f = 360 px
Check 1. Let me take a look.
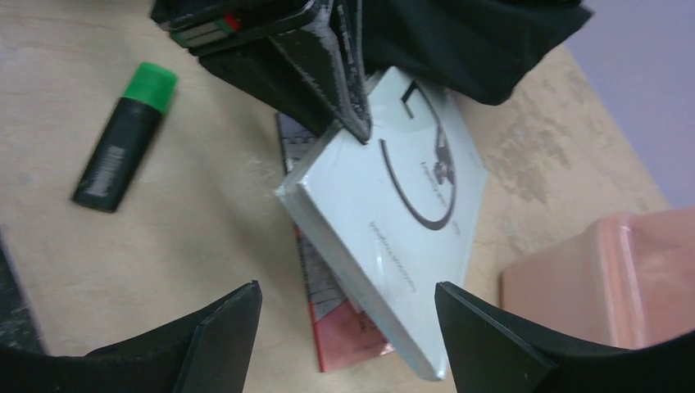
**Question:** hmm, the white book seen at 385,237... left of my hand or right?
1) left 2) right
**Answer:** 2

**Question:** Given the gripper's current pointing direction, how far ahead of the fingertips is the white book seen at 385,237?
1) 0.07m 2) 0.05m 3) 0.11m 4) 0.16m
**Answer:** 2

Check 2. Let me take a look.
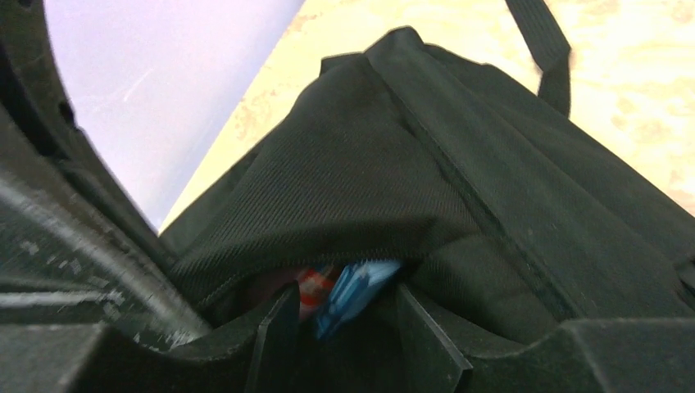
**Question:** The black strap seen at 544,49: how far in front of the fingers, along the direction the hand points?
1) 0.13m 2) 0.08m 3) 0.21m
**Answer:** 3

